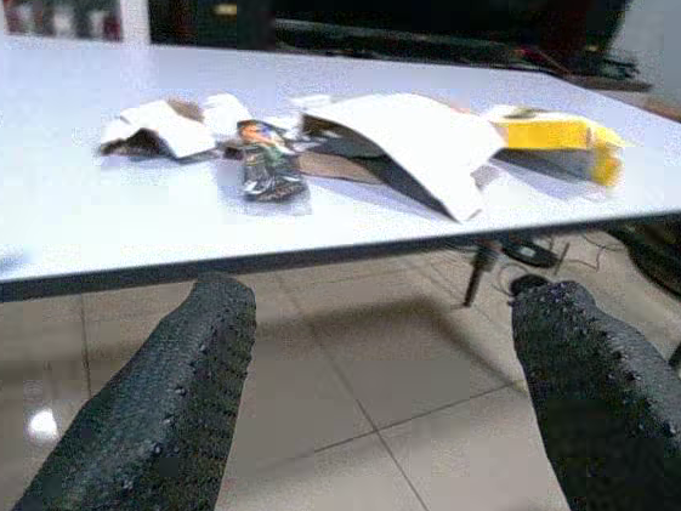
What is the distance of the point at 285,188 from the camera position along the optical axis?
422 millimetres

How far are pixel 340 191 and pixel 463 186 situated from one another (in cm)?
12.1

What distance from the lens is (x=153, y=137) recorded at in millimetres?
466

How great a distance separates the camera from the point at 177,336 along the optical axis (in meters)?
0.077

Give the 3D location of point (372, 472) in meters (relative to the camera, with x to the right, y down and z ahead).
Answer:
(0.063, 0.433, 0.985)

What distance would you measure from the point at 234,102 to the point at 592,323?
48.5 centimetres

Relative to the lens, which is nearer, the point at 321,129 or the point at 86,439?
the point at 86,439

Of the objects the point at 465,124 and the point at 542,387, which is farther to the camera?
the point at 465,124

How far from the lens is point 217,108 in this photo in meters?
0.495

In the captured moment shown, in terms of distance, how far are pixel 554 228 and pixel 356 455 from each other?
0.713 meters

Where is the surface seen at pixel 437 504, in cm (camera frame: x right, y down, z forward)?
(18.8, 48.1, 95.0)

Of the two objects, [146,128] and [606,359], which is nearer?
[606,359]

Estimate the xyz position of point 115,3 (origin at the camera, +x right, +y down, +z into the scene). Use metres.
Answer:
(-0.555, -0.624, 1.237)

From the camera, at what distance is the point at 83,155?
0.431 metres

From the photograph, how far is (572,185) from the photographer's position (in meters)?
0.558

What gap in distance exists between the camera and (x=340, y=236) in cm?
38.0

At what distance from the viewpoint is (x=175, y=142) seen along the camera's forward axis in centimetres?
45.9

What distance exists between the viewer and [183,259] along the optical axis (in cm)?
33.1

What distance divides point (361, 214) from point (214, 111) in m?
0.196

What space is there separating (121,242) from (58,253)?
0.036m

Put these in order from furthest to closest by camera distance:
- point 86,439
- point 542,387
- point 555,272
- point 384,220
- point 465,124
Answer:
1. point 555,272
2. point 465,124
3. point 384,220
4. point 542,387
5. point 86,439

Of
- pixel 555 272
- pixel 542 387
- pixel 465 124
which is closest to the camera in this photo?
pixel 542 387

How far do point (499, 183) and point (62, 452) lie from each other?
1.713 feet
